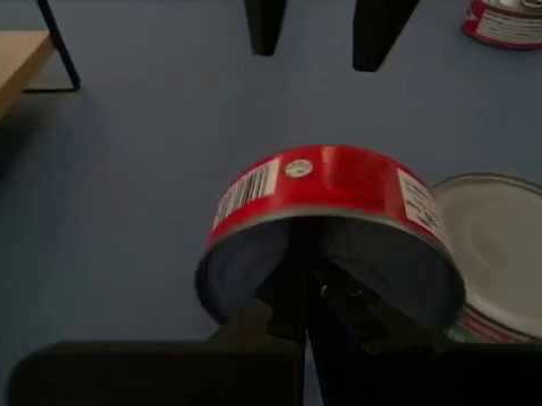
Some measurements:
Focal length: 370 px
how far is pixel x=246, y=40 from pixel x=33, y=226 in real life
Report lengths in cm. around 25.6 cm
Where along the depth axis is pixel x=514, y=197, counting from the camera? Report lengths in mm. around 170 mm
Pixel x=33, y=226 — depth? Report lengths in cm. around 20.1 cm
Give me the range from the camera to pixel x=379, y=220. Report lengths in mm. around 92 mm
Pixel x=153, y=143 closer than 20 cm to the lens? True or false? false
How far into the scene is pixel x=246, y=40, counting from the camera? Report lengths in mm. around 357 mm
